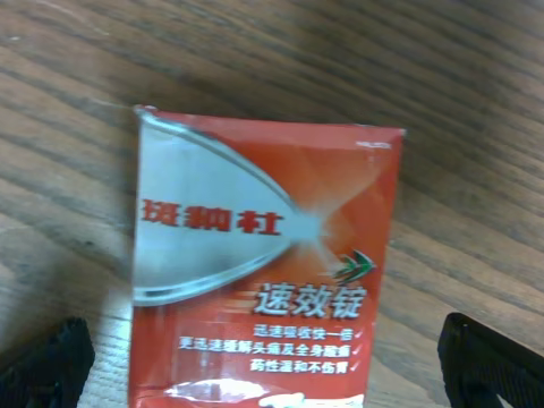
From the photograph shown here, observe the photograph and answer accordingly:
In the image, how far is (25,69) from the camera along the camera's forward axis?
115mm

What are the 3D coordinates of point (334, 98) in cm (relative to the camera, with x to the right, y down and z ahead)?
(2.1, -3.6, 12.5)

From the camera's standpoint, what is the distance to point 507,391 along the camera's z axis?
0.237 ft

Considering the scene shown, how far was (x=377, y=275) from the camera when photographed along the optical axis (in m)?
0.101

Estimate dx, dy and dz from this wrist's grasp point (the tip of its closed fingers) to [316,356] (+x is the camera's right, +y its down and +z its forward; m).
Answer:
(0.017, 0.008, 0.006)

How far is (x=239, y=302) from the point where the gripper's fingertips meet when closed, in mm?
9

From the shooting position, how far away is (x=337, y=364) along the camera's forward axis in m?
0.102

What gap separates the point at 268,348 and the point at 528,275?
0.108m

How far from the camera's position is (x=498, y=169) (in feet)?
0.441

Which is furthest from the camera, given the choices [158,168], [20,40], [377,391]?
[377,391]

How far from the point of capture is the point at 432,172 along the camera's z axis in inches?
5.22

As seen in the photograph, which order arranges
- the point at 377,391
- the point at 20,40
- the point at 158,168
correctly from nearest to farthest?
the point at 158,168 → the point at 20,40 → the point at 377,391

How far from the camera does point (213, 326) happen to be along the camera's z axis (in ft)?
0.319

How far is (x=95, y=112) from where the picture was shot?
4.68 inches

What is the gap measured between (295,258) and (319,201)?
1.6cm

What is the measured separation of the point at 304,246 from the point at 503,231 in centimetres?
8.8

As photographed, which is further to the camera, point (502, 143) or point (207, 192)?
point (502, 143)

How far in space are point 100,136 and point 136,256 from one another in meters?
0.050

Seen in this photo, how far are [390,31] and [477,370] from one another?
10.3 cm

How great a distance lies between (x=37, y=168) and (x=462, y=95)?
0.483 feet

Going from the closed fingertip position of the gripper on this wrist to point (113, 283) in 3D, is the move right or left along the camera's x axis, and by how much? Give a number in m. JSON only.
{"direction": "left", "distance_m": 0.052}

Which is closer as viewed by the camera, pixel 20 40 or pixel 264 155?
pixel 264 155

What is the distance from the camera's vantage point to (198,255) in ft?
0.309

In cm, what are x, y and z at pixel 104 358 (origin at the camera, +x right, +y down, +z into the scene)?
(-6.2, 5.8, 13.3)

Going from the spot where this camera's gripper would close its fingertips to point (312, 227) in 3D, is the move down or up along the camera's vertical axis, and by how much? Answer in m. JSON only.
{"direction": "up", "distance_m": 0.028}

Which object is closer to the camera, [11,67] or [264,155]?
[264,155]

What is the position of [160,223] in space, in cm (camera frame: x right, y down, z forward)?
(-2.9, 0.5, 9.3)
